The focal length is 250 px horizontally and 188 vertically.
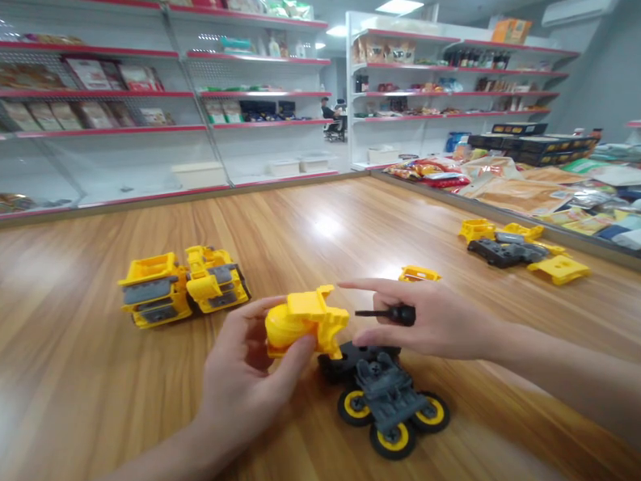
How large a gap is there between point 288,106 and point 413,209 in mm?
2588

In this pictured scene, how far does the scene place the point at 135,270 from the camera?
35.1 centimetres

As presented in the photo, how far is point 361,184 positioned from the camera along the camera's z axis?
2.665 feet

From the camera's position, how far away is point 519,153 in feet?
2.43

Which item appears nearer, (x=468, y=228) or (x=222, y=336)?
(x=222, y=336)

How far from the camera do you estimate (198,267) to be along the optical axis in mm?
306

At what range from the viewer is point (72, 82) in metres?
1.87

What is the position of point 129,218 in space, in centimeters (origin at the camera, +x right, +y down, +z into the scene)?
(-46.3, -7.1, 66.9)

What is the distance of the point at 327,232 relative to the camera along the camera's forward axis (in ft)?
1.73

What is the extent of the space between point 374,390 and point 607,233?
0.56 metres

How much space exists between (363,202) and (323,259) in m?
0.32

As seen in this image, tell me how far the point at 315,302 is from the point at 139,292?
0.21 meters

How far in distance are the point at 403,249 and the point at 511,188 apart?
0.42 meters

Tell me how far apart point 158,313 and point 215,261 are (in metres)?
0.10

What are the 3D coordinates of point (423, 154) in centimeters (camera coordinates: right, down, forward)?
(151.7, -167.7, 355.0)

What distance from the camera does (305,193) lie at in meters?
0.77

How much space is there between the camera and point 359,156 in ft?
10.21

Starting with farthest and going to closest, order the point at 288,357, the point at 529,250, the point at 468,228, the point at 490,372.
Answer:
the point at 468,228, the point at 529,250, the point at 490,372, the point at 288,357

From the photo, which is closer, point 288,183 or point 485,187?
point 485,187

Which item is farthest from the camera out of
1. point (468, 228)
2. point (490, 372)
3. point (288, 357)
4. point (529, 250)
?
point (468, 228)

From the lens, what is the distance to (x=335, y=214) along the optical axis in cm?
61.2

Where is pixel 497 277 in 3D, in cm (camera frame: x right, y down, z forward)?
(27.2, 7.5, 35.8)

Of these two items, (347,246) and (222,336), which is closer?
(222,336)
